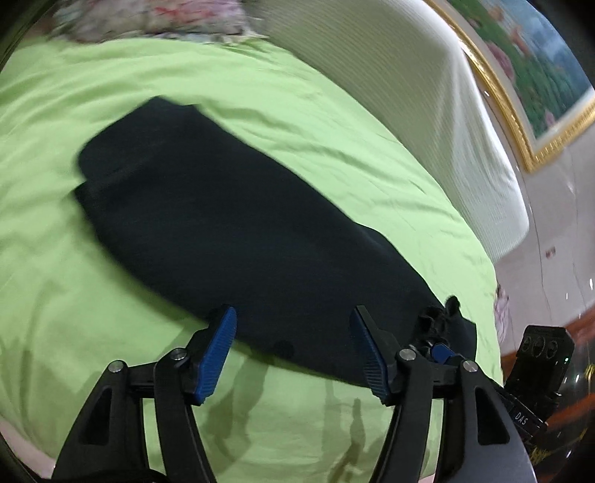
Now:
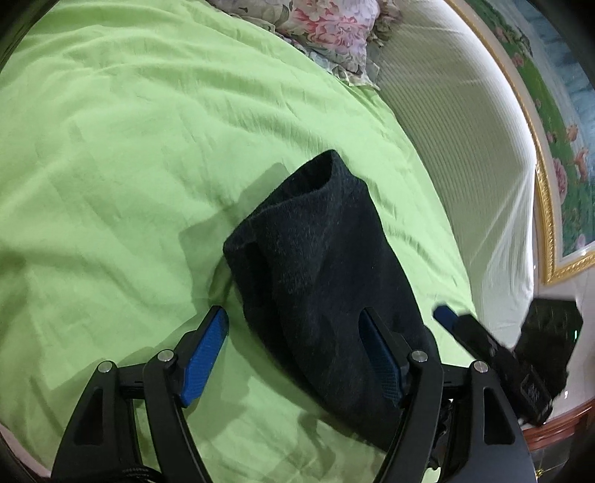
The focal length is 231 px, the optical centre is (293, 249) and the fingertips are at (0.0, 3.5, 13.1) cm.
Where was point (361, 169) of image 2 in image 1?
[237, 105]
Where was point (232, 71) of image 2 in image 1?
[93, 86]
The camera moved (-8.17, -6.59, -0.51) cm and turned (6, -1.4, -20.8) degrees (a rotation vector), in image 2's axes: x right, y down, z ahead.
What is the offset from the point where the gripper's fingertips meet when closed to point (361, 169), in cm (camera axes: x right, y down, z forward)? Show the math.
In image 1: (237, 105)
Lens distortion: too large to triangulate
Estimated depth ≈ 25.7 cm
Right of the camera ≈ 8.2 cm
Down from the camera ≈ -9.6 cm
From the fingertips = (right, down, depth) - fingertips = (8.2, -9.6, 25.7) - (0.0, 3.5, 13.1) = (8.2, -13.1, 12.6) cm
If I closed now, would that point be between the fingertips? no
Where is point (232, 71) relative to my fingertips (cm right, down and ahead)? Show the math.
In image 1: (93, 86)
Lens distortion: too large to triangulate
Estimated depth ≈ 15.4 cm
Right of the camera ≈ -5.4 cm
Down from the camera ≈ -15.8 cm
From the fingertips = (right, down, depth) - fingertips = (-5.4, -15.8, 15.4) - (0.0, 3.5, 13.1) = (-5.4, -19.3, 2.3) cm
If I closed now, would that point be between the fingertips? no
